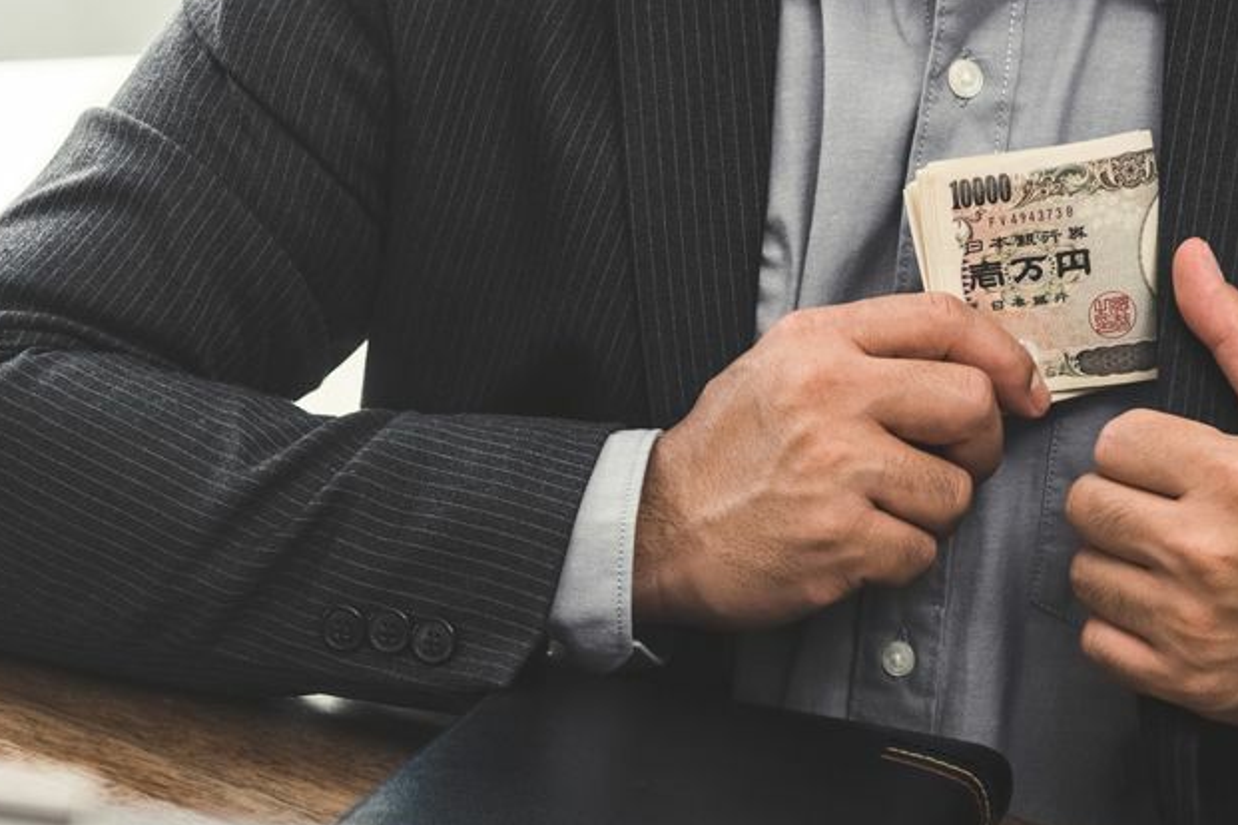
**what is distance of point (1157,373) to the camera
Use centimetres. Just the number.**
115.3

**Could you estimate how far the 10000 yen banknote at (1051,252) is from the camera in centimetres? Just the number.**
114.1

**What's the z-distance of point (632,250) from the camera in centimetres? Just the number.**
117.1

**How far does point (102,592) lie from the point of view of this shot in centimetres? Just the number.**
107.4

**Depth reading at point (190,76) in centimetres? Just the number.**
118.8

